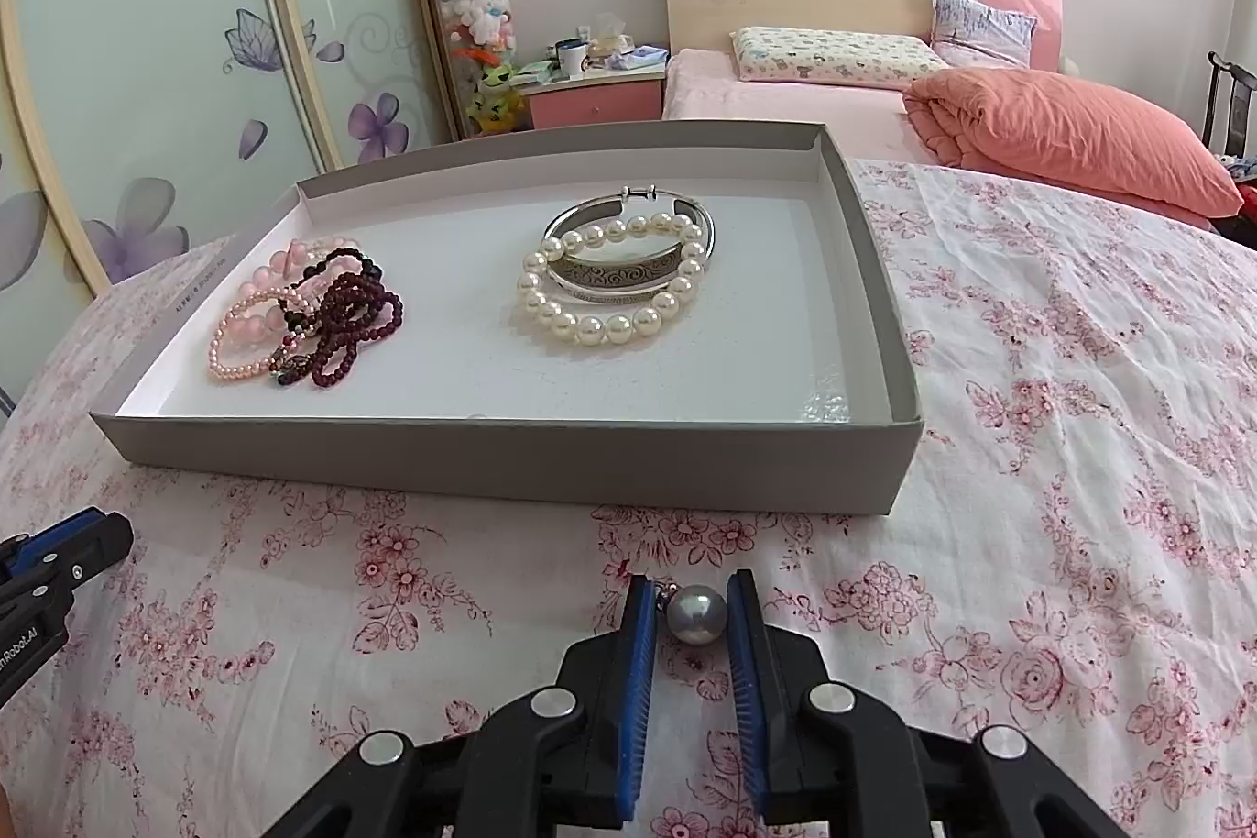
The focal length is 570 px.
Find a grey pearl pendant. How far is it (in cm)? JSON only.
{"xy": [695, 617], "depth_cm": 12.0}
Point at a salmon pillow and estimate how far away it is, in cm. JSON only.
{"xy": [1076, 132], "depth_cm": 73.9}
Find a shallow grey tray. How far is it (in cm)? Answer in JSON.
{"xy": [510, 462], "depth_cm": 13.2}
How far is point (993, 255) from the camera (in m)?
0.225
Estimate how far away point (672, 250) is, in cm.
20.9
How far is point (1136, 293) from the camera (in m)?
0.211
